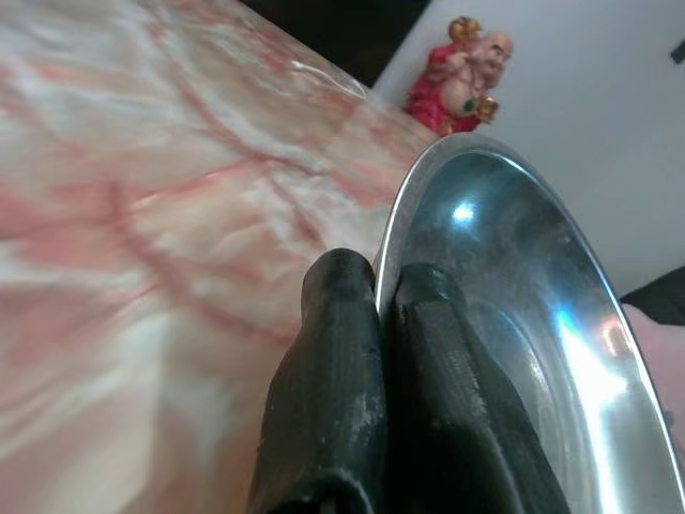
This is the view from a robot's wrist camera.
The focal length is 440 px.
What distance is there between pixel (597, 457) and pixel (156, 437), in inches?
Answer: 7.6 inches
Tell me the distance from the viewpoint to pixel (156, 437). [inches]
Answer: 6.6 inches
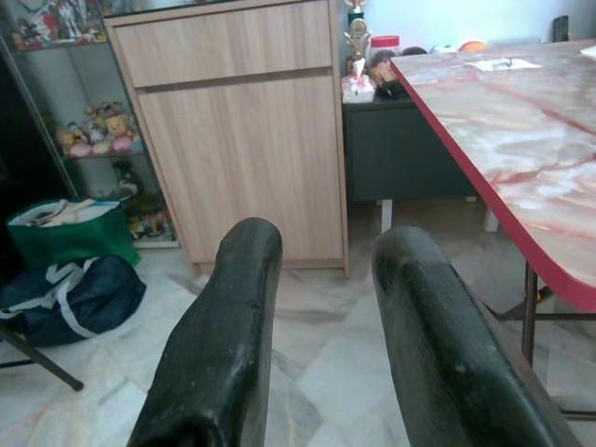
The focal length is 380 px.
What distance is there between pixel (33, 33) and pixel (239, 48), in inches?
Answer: 31.9 inches
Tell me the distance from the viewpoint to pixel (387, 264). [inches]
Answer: 3.6 inches
